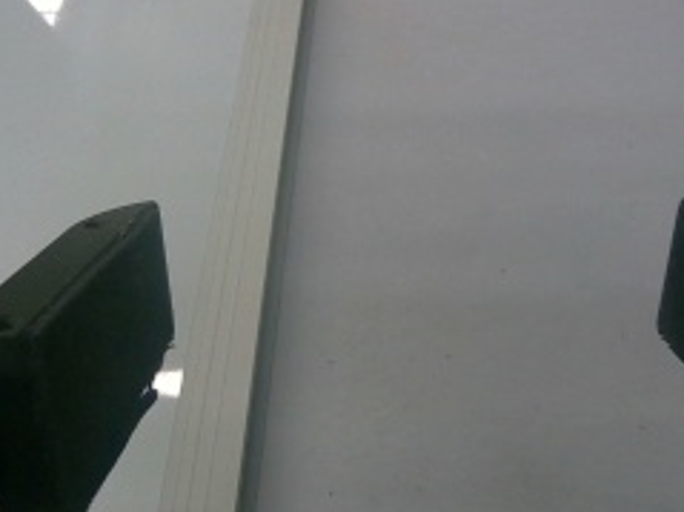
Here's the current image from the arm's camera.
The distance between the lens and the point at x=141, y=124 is 7.6 in.
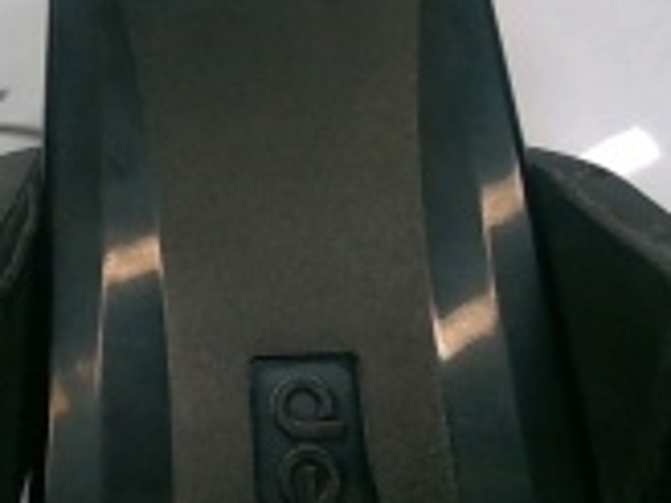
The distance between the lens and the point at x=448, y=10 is 3.9 in.
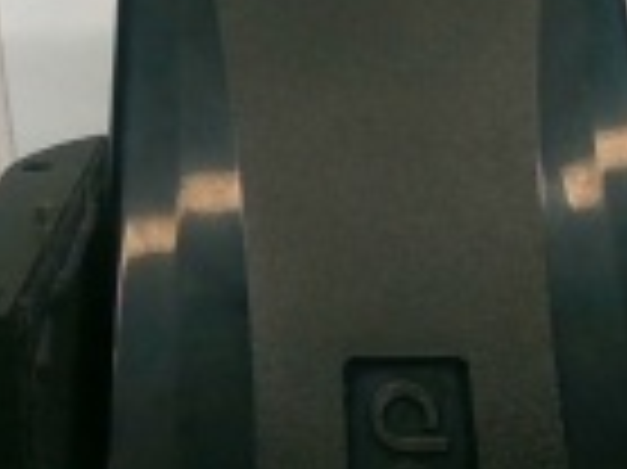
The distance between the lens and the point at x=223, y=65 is 3.6 in.
